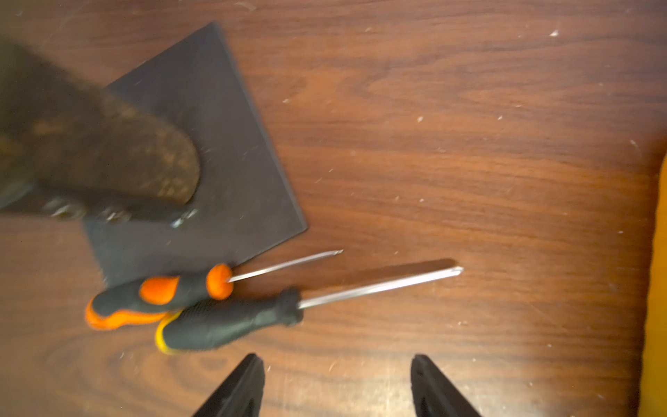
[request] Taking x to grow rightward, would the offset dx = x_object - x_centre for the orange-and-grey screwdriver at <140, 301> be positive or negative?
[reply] negative
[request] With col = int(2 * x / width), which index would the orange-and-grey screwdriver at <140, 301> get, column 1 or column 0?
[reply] column 0
